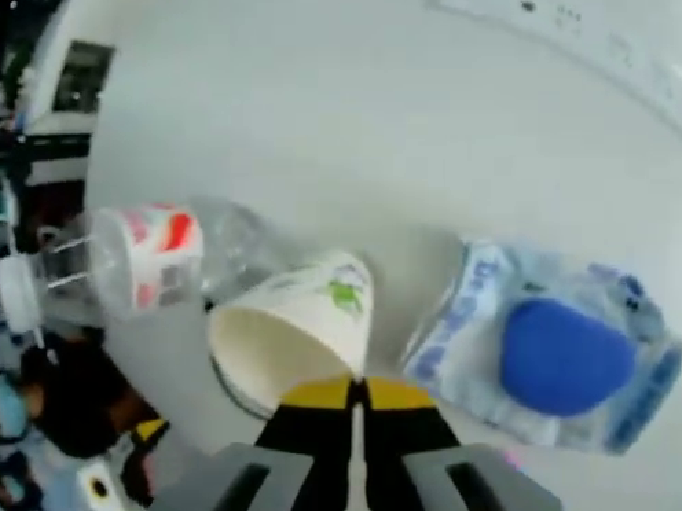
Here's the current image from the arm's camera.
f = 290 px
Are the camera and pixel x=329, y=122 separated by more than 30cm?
no
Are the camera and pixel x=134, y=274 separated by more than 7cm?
yes
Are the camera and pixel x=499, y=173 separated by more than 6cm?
yes
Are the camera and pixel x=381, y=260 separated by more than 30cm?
no
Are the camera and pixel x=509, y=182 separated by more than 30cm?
no
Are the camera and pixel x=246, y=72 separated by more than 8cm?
yes
